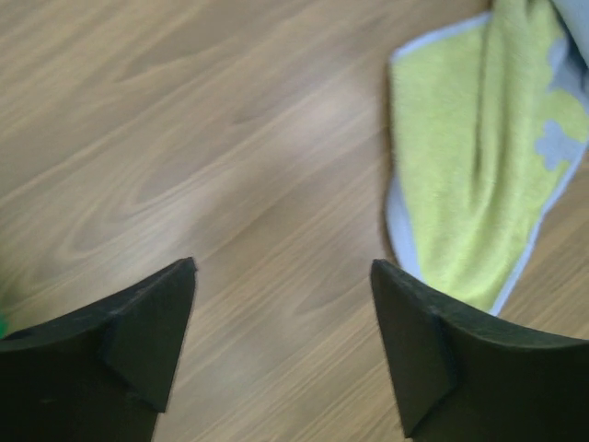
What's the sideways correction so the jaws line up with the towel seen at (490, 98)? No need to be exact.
Right by 0.17 metres.
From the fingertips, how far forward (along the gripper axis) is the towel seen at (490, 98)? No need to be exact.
Approximately 0.19 metres.
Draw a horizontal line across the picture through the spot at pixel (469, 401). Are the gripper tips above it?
Yes.
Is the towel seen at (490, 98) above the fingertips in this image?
Yes.
